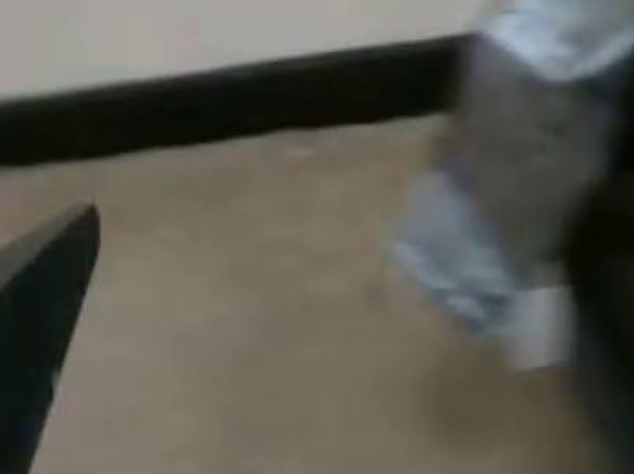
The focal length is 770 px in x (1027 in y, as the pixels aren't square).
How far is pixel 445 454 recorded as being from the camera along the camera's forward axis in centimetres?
49.9

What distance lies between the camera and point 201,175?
0.648 meters

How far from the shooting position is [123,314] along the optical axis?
57.8cm

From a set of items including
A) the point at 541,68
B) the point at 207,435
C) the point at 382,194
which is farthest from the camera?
the point at 382,194

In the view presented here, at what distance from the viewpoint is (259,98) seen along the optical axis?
2.137ft

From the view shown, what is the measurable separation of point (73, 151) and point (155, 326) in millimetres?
165

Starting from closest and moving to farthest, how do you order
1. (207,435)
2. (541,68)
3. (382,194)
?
(541,68), (207,435), (382,194)

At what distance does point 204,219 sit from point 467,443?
250 millimetres

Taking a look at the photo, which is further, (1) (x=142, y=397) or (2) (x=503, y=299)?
(1) (x=142, y=397)

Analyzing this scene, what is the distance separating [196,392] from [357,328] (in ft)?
0.386

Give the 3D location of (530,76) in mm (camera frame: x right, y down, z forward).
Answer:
(76, -43, 271)

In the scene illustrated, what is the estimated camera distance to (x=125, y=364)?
0.556 meters

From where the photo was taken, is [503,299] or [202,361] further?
[202,361]

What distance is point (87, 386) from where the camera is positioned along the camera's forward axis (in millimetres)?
547

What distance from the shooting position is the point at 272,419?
522mm

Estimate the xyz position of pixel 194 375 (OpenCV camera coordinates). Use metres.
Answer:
(-0.085, 0.073, 0.546)

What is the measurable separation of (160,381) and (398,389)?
16.6cm

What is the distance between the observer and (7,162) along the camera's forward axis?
2.185 feet

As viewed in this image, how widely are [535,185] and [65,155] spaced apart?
47.8 centimetres

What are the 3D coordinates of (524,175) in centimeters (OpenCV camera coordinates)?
(7.9, -1.8, 29.1)

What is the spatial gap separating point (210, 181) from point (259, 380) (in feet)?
0.519

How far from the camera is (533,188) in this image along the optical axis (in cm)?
29.2

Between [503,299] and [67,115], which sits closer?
[503,299]
